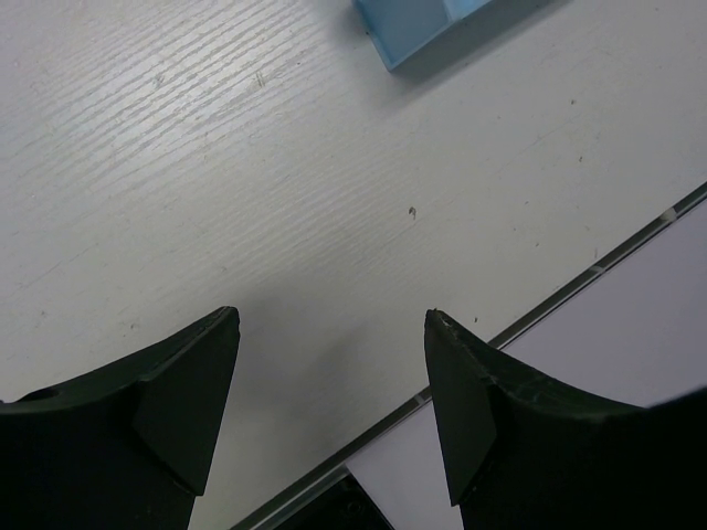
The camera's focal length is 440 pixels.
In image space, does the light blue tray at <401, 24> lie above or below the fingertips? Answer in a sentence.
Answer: In the camera image, the light blue tray at <401, 24> is above the fingertips.
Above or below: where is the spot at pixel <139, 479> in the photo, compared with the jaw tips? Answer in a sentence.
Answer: In the photo, the spot at pixel <139, 479> is below the jaw tips.
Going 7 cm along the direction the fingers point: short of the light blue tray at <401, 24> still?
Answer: Yep
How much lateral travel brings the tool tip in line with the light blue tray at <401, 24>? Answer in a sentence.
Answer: Measured left/right from the fingertips, the light blue tray at <401, 24> sits 3.0 cm to the right.
